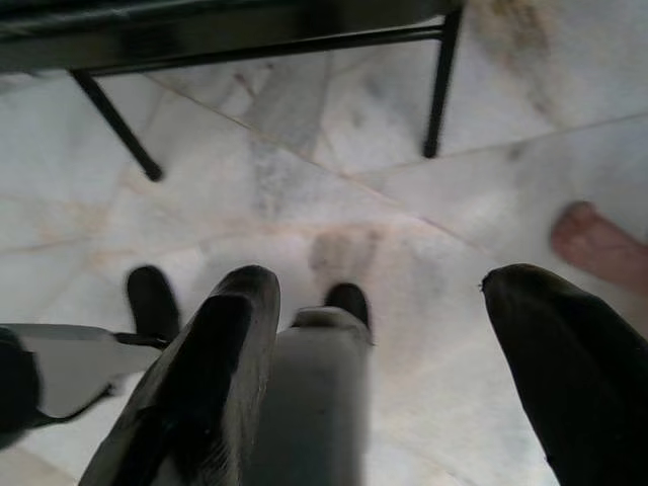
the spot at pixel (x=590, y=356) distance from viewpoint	6.4 centimeters
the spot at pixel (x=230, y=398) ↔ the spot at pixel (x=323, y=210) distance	58.2 centimeters
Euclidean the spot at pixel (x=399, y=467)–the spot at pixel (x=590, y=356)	66.5 centimeters
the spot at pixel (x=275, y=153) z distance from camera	64.2 centimeters
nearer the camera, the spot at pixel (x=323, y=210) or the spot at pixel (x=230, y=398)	the spot at pixel (x=230, y=398)
